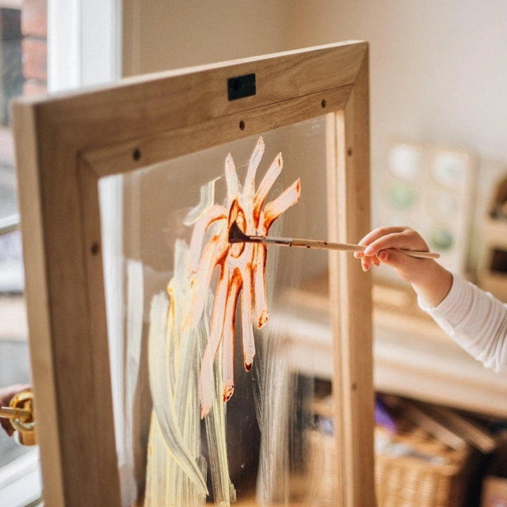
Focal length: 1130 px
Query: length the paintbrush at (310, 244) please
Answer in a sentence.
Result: I'd say 19.4 cm.
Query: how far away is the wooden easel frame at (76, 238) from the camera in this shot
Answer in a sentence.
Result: It's about 84.1 cm away.
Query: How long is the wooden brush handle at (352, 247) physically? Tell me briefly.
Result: Looks like 15.0 cm.
